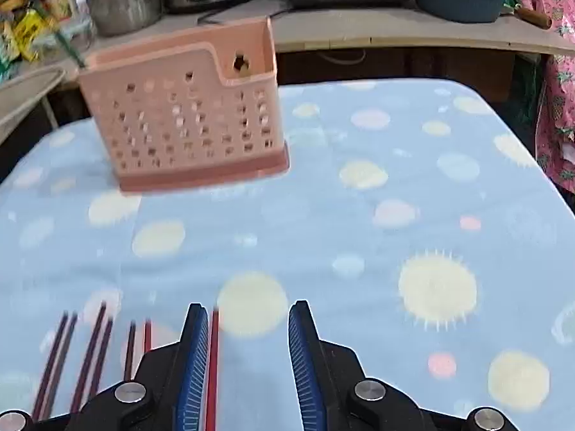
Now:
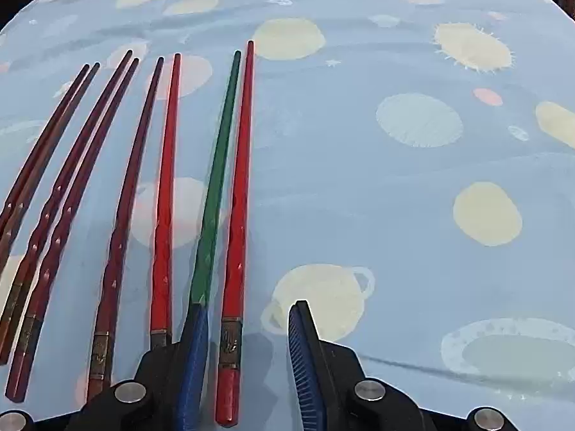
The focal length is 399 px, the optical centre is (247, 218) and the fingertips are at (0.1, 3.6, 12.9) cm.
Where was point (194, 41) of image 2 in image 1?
[163, 302]
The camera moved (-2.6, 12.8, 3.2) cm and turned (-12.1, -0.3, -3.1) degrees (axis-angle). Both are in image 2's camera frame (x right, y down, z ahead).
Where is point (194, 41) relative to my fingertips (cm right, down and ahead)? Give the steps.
In image 1: (163, 302)
Lens distortion: too large to triangulate
Depth by eye ≈ 27.6 cm
Right of the camera ≈ -4.0 cm
Down from the camera ≈ -13.3 cm
Offset = (right, down, depth) − fingertips = (-4.0, -13.3, 27.6) − (0.1, 3.6, 12.9) = (-4.1, -16.9, 14.7) cm
Would the fingertips close on that exact spot? no
